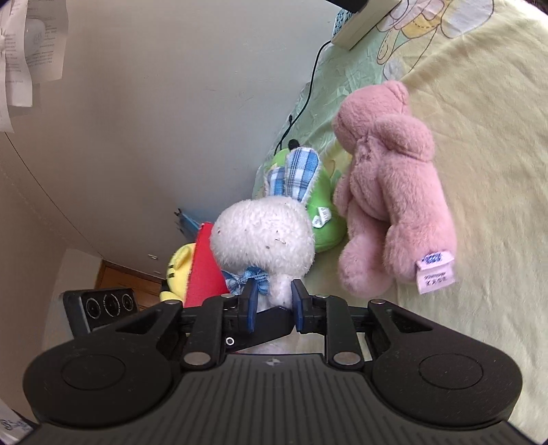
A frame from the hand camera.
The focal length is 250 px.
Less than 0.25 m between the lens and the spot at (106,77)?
No.
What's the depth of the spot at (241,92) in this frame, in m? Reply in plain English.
Relative to the camera, the spot at (241,92) sits at a depth of 0.591 m.
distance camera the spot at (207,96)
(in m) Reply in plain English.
In camera coordinates, the spot at (207,96) has a depth of 0.608 m.
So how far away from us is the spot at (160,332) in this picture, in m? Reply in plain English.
Measured from the camera, the spot at (160,332) is 0.064 m away.
